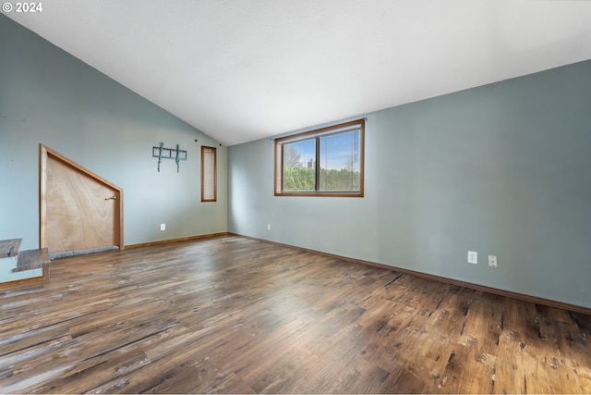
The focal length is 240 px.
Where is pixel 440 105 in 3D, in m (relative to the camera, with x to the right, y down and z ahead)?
(1.71, -1.08, 2.85)

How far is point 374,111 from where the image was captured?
11.1 feet

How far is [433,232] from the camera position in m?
2.90

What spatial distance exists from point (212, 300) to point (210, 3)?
2.87 metres

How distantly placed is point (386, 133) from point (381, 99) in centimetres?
44

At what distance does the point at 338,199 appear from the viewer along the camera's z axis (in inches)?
151

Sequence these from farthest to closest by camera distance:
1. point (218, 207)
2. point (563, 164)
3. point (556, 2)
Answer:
point (218, 207), point (563, 164), point (556, 2)

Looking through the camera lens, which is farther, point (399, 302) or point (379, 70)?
point (379, 70)

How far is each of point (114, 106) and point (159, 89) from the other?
0.88 meters

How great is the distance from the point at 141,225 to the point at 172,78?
8.86 feet

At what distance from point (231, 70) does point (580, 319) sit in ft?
14.4

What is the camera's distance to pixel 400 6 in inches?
78.5

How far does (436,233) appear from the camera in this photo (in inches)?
113

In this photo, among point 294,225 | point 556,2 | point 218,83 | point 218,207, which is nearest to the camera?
point 556,2

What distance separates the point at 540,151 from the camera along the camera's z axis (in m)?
2.30

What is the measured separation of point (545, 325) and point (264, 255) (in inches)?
126

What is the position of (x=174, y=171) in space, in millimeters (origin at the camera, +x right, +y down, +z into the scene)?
(-2492, -535, 5016)

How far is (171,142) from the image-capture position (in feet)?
16.2

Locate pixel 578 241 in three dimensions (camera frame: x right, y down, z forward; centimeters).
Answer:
(251, 39, 215)

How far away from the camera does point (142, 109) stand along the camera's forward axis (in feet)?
15.0

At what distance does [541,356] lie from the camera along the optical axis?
1.53 metres

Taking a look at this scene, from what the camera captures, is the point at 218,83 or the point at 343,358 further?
the point at 218,83

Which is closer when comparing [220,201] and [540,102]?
[540,102]
